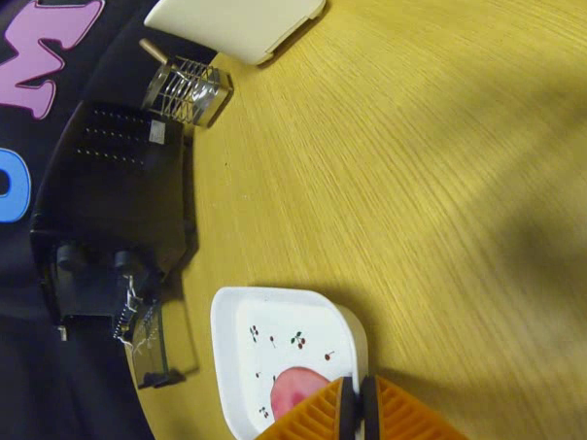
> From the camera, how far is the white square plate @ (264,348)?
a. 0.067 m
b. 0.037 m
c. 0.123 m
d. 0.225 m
d.
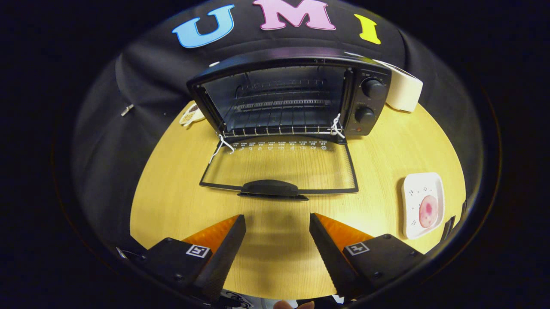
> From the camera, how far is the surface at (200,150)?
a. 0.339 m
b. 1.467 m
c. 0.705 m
a.
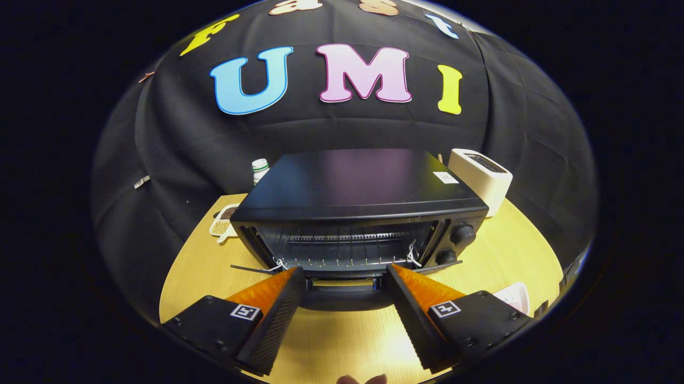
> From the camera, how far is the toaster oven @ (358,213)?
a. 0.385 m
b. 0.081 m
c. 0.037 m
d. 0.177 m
d.
